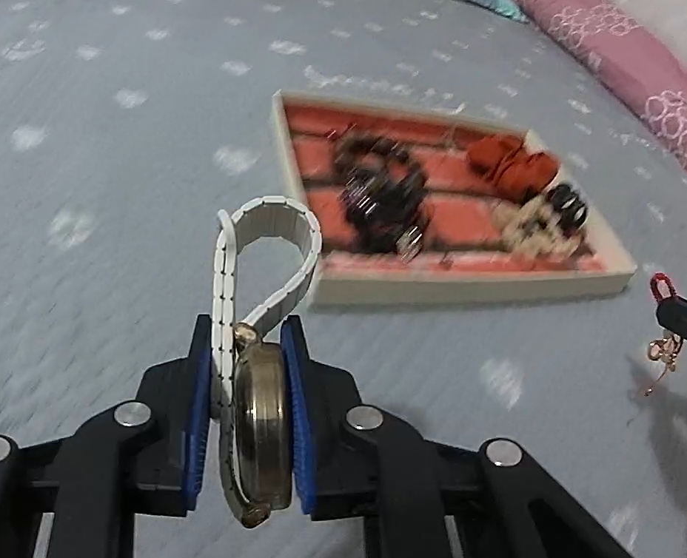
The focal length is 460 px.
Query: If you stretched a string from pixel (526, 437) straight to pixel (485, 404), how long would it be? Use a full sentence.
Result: Pixel (485, 404) lies at a distance from pixel (526, 437) of about 39 mm.
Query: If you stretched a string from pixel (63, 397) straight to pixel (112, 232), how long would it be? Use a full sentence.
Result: Pixel (112, 232) lies at a distance from pixel (63, 397) of about 134 mm.
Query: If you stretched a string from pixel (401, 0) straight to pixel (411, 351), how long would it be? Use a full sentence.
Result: Pixel (411, 351) lies at a distance from pixel (401, 0) of about 1104 mm.
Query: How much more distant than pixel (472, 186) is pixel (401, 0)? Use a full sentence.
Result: The camera's distance to pixel (401, 0) is greater than its distance to pixel (472, 186) by 608 mm.
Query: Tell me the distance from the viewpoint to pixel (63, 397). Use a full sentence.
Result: The distance from the camera to pixel (63, 397) is 209 mm.
